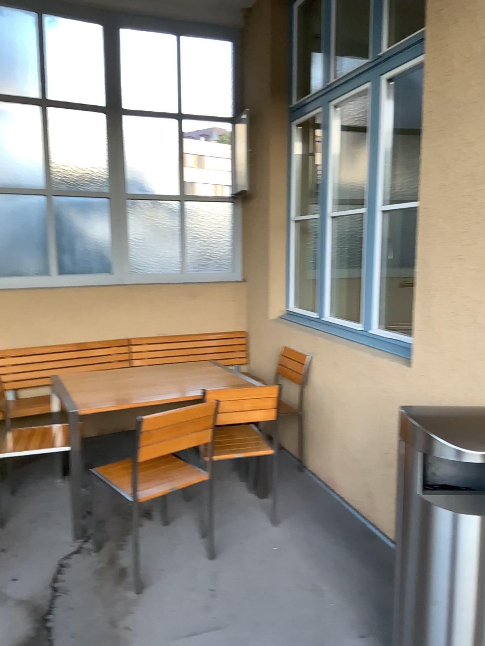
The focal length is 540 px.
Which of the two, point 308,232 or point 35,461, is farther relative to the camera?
point 308,232

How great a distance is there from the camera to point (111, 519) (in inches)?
121

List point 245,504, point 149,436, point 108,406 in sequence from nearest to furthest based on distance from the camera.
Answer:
1. point 149,436
2. point 108,406
3. point 245,504

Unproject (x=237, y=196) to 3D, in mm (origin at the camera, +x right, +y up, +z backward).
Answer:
(-36, 1081, -4867)

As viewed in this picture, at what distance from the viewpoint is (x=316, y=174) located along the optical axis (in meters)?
4.39

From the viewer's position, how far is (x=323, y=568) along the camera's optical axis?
266 cm

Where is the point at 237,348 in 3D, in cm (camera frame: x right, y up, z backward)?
(-4, -30, -495)

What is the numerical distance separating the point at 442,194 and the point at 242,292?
2.76 m

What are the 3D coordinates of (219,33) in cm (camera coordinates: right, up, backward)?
(-19, 248, -469)

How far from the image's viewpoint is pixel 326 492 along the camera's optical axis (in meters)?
3.53

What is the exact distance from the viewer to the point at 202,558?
2.75m

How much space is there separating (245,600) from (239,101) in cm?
387

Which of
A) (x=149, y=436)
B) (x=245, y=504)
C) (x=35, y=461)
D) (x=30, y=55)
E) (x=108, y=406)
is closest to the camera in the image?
(x=149, y=436)

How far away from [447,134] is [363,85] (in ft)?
3.63

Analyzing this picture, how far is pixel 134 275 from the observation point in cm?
477

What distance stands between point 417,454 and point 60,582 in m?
1.81

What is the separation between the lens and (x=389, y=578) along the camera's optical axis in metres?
2.56

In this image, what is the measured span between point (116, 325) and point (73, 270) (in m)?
0.59

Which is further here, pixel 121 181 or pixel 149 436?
pixel 121 181

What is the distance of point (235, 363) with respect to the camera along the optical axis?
4.91 metres

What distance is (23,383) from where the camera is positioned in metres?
4.20

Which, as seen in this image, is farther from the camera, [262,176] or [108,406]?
[262,176]

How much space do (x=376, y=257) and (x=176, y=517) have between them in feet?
6.41
